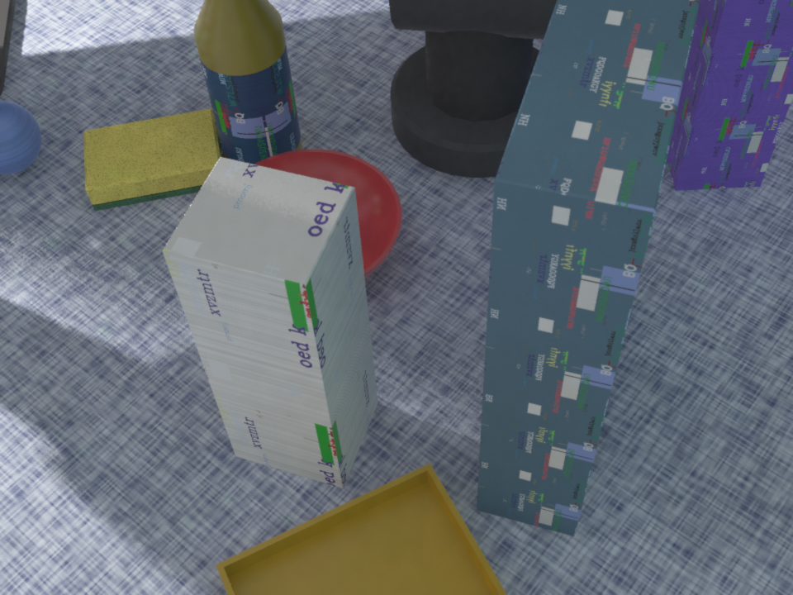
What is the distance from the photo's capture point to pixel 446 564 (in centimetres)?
57.8

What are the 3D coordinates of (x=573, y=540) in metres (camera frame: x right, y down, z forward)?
(0.105, 0.144, 0.587)

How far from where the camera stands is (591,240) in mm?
381

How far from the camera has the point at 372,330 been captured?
26.94 inches

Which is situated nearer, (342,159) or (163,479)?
(163,479)

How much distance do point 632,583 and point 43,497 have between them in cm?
36.1

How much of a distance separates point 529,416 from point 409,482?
0.130 meters

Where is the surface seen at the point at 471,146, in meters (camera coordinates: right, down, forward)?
(0.056, -0.112, 0.740)

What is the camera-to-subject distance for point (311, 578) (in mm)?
576

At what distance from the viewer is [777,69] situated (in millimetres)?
658

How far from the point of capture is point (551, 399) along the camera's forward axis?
0.478 m

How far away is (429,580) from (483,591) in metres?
0.031

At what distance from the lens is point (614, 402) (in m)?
0.642

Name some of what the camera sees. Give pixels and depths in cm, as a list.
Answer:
- sponge [149, 159]: 75.8 cm

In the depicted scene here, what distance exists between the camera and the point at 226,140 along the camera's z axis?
75.2 cm

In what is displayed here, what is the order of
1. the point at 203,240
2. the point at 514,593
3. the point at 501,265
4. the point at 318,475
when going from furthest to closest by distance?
the point at 318,475 > the point at 514,593 > the point at 203,240 > the point at 501,265

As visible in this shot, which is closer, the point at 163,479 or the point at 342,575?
the point at 342,575
